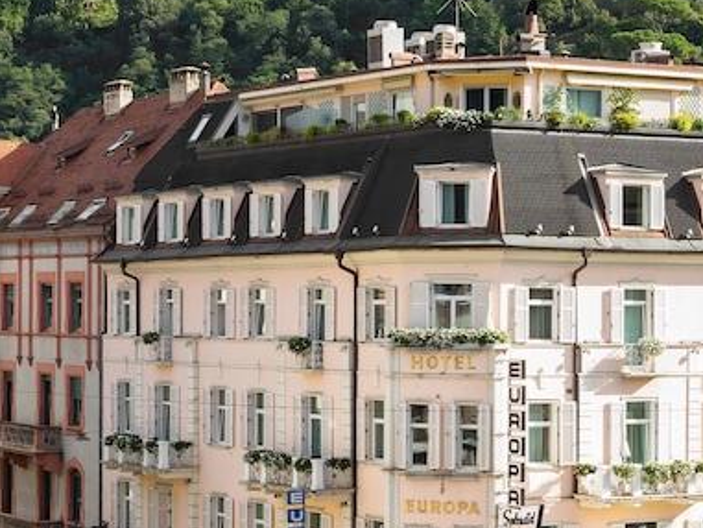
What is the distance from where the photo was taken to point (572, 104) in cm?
5420

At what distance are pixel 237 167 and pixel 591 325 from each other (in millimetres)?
12613

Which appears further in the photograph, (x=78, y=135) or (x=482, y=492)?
(x=78, y=135)

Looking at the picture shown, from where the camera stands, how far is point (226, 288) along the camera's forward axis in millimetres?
58198

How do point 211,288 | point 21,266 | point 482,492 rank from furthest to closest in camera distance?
point 21,266
point 211,288
point 482,492

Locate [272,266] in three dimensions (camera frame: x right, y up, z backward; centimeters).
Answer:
(-204, -7, -5601)

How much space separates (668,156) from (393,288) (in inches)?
305

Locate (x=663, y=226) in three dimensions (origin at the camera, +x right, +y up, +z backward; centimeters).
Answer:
(748, 91, -5229)

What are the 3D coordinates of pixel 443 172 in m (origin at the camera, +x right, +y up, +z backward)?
(2.14, 2.12, -50.52)

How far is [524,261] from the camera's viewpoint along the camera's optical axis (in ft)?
166

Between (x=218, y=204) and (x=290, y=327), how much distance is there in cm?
506

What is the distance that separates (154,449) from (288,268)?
779 centimetres

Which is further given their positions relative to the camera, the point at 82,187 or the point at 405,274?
the point at 82,187

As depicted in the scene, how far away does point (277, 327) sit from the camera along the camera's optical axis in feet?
184

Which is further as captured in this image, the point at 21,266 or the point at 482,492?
the point at 21,266

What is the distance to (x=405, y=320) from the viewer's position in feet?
167

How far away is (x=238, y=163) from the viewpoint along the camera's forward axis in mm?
59477

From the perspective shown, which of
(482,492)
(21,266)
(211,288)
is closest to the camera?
(482,492)

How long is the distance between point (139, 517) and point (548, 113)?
17.8 meters

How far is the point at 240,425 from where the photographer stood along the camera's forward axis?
57.2 metres

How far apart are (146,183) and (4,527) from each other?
1305 cm

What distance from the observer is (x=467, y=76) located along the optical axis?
176 ft

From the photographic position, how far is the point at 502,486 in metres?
49.6
